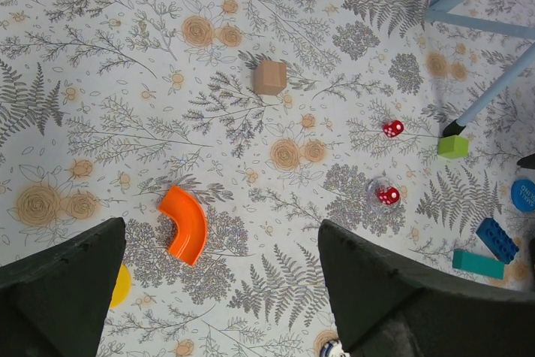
Must the jaws be moved left so they line up with the brown cube seen at [270, 77]? Write 1 for yes and 0 for no. 0
what's the forward distance to the brown cube seen at [270, 77] from the fingertips along the gripper's pointing direction
Measure in cm. 25.1
